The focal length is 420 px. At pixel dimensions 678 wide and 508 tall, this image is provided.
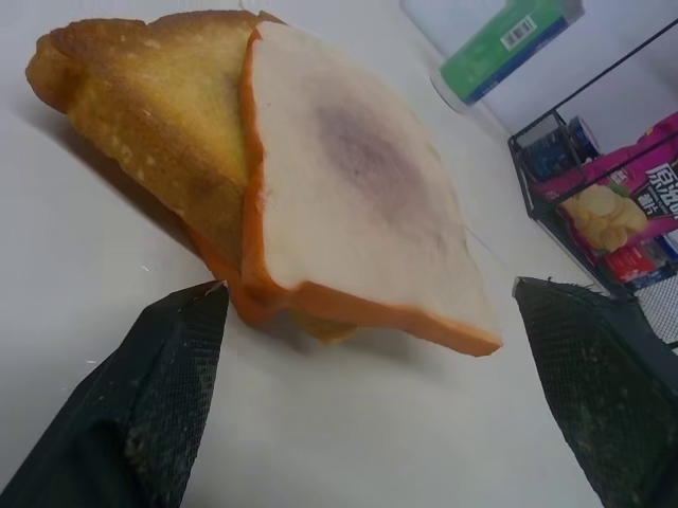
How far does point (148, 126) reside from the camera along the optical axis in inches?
4.18

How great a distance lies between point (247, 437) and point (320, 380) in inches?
1.39

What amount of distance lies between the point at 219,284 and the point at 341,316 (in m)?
0.032

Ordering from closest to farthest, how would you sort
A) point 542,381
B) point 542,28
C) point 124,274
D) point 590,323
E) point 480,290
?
point 590,323, point 542,381, point 124,274, point 480,290, point 542,28

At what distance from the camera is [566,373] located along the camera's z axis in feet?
0.267

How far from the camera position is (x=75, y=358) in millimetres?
99

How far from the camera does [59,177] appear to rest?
0.119 metres

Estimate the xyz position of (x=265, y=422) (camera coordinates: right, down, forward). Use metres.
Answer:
(-0.021, 0.048, 0.122)

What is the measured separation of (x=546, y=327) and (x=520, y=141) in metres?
0.553

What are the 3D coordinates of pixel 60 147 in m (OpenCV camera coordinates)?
(-0.082, -0.033, 0.123)

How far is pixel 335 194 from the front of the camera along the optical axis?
11.7 cm

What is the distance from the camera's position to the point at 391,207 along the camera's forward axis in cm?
13.8

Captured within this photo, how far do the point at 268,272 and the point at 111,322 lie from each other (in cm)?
5.2

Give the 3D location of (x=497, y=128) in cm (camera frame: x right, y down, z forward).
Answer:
(21.7, -17.7, 57.0)

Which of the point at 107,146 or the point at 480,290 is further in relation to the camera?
the point at 480,290

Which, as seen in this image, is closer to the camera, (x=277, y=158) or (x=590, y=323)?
(x=590, y=323)

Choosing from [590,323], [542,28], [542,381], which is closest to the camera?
[590,323]

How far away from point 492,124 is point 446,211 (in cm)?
45.5

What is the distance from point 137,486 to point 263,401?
66 mm

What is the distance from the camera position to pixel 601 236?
0.489 metres

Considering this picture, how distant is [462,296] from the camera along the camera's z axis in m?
0.146

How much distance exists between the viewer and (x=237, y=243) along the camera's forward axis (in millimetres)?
115
